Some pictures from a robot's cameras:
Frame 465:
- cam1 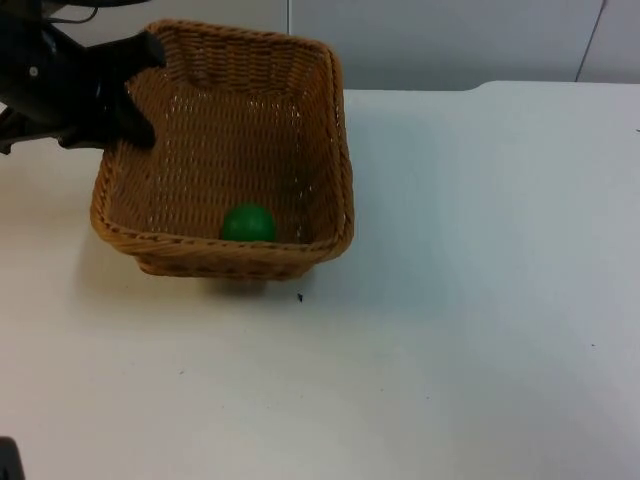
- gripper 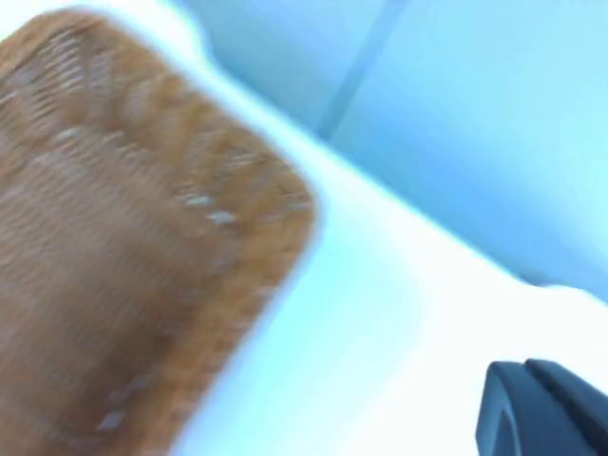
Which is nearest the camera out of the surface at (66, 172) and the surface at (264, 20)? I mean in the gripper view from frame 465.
Pretty sure it's the surface at (66, 172).
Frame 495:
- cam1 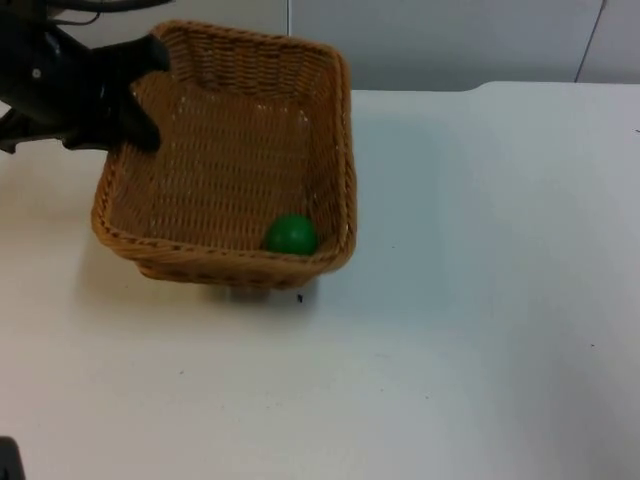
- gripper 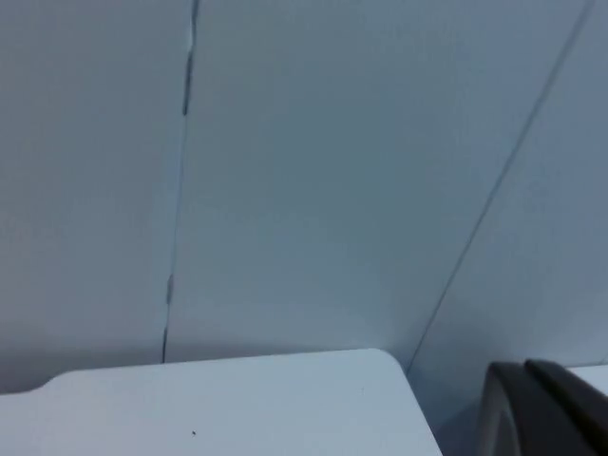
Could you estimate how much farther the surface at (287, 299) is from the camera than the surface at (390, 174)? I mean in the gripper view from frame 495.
Approximately 10.6 centimetres.
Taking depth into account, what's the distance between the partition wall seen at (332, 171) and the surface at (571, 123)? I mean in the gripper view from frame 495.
Roughly 28.1 centimetres.
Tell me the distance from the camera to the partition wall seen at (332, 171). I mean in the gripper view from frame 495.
65.8 centimetres from the camera.
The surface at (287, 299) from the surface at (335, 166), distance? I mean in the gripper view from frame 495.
They're about 21.5 centimetres apart.
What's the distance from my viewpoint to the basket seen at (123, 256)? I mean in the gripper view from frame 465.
Its depth is about 41.9 centimetres.
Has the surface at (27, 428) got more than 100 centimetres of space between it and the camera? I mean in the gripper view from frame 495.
No.
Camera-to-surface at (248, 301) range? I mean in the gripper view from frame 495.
I'd estimate 77.1 centimetres.
